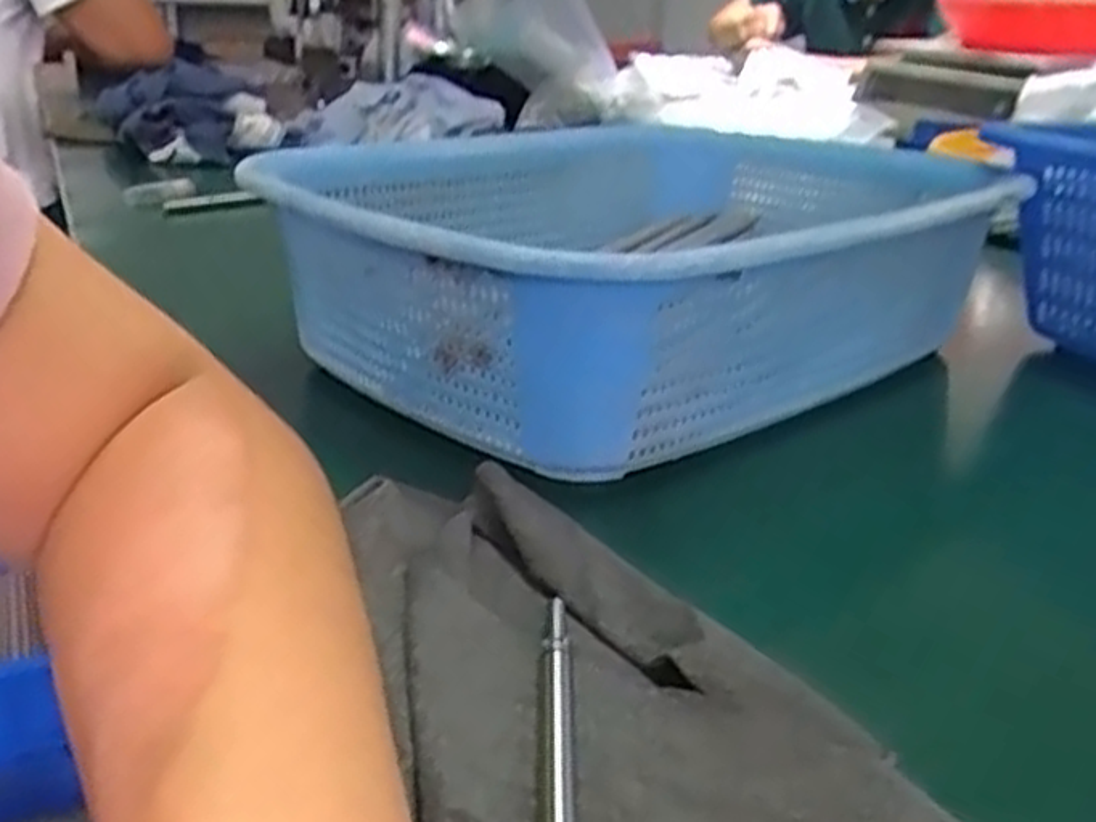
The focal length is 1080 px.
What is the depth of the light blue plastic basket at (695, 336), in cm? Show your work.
Edges: (283, 240), (1035, 187)
True size ≈ 34.8 cm
Apparent size = √((1035 − 283)² + (240 − 187)²) = 754 px
Depth = focal length × true size / apparent size = 1080 × 34.8 / 754 = 49.8 cm
